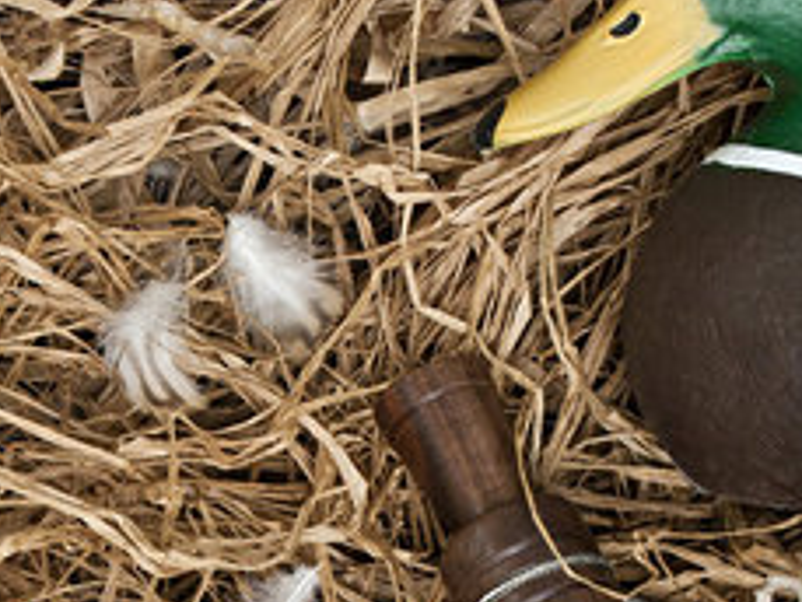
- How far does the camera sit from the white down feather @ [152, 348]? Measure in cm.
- 64.4 cm
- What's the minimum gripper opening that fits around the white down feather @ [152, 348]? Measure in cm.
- 2.0 cm
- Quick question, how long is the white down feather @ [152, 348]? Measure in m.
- 0.030 m
